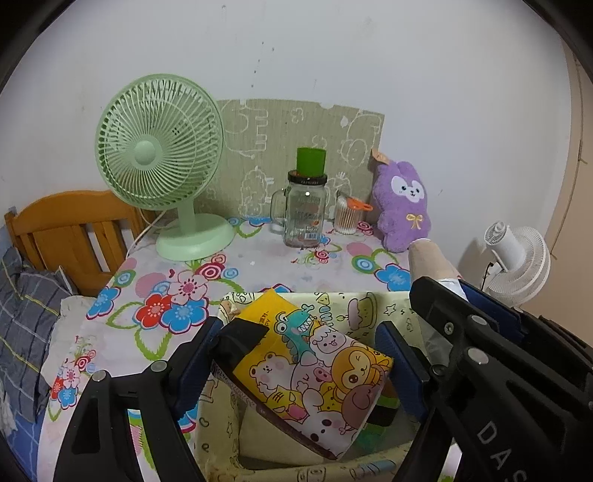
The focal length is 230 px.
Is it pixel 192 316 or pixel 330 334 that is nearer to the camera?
pixel 330 334

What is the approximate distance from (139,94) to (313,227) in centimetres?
37.2

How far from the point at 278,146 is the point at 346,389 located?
1.634 ft

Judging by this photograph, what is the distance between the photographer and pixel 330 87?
42.3cm

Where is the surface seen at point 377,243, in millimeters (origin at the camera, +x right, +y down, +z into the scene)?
(180, 4, 489)

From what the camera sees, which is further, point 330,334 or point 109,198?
point 109,198

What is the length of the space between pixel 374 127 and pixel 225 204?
0.404 m

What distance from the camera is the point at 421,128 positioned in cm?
47.3

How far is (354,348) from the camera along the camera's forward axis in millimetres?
87

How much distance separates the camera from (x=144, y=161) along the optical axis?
25.1 centimetres

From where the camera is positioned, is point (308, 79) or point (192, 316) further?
point (308, 79)

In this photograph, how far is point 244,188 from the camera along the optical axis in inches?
20.86

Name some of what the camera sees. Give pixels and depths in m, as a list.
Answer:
- cartoon pack (315, 371): 0.080 m

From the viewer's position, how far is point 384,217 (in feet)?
1.546

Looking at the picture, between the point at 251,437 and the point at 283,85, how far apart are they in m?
0.573

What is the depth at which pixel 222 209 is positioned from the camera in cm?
55.1

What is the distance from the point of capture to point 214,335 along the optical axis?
3.64 inches

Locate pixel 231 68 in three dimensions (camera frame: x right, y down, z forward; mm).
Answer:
(-140, -378, 381)
